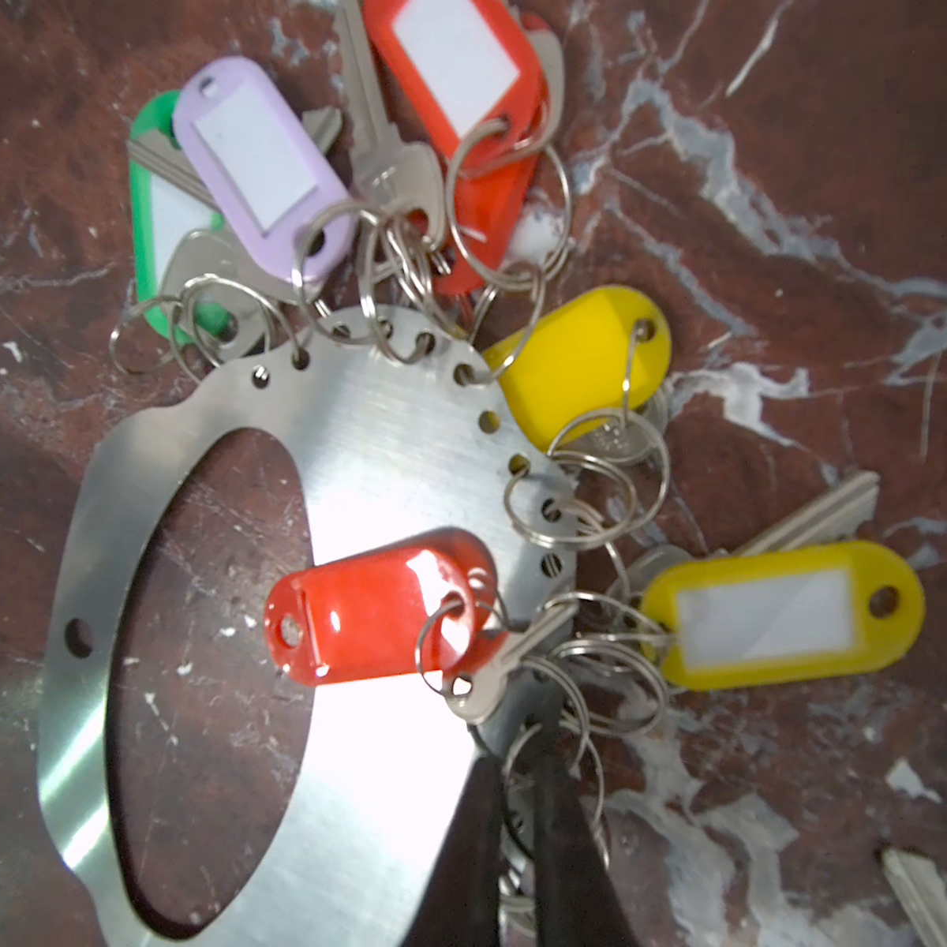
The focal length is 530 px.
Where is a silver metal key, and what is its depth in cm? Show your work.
Pixel: (475, 705)
Edges: (458, 715), (563, 603)
Apparent span = √((563 − 458)² + (715 − 603)²) = 154 px
Real span ≈ 2.9 cm
Distance = focal length × real span ÷ apparent span = 530 × 2.9 ÷ 154 = 10.0 cm
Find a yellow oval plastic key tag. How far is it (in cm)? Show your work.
Pixel: (806, 613)
Edges: (671, 630), (923, 598)
Apparent span = √((923 − 671)² + (630 − 598)²) = 254 px
Real span ≈ 4.4 cm
Distance = focal length × real span ÷ apparent span = 530 × 4.4 ÷ 254 = 9.2 cm
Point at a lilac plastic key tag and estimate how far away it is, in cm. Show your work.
Pixel: (254, 155)
Edges: (197, 73), (303, 229)
Apparent span = √((303 − 197)² + (229 − 73)²) = 189 px
Real span ≈ 3.9 cm
Distance = focal length × real span ÷ apparent span = 530 × 3.9 ÷ 189 = 10.9 cm
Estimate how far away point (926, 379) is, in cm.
9.3
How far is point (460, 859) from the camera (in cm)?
6.9
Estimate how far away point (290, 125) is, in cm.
10.5
